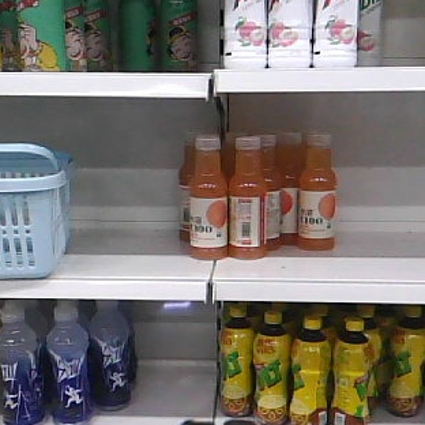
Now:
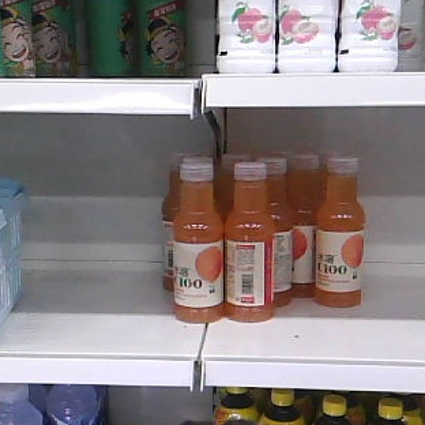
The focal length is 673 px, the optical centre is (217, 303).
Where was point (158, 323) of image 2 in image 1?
[177, 260]
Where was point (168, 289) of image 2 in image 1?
[184, 238]
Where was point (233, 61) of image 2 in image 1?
[236, 60]
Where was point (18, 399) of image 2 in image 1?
[71, 320]
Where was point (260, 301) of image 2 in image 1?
[256, 243]
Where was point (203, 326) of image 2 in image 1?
[212, 262]
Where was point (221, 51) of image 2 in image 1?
[226, 52]
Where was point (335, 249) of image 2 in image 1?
[314, 205]
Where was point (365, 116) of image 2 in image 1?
[338, 103]
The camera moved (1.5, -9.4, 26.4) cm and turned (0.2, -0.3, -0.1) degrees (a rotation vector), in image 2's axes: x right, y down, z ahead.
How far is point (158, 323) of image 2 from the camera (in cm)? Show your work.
Match in image 1: (177, 260)
Lens distortion: small
Corrected for the turn = (177, 260) rotated by (-0.2, 0.3, 0.1) degrees = (181, 262)
Parallax in y = 262 - 323 = -61 px
Pixels from centre = 262 - 303 = -41 px
Depth = (focal length * move down - pixels from centre * move ahead) / parallax = (673 * (-9.4) - (-41) * 26.4) / (-61) = (-6326.2 - (-1082.4)) / (-61) = -5243.8 / (-61) = 86.0 cm
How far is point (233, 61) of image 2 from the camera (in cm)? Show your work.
Match in image 1: (236, 60)
Lens distortion: small
Corrected for the turn = (236, 60) rotated by (-0.2, 0.3, 0.1) degrees = (240, 63)
Parallax in x = 240 - 233 = 7 px, too small to triangulate
Depth ~ 72.4 cm
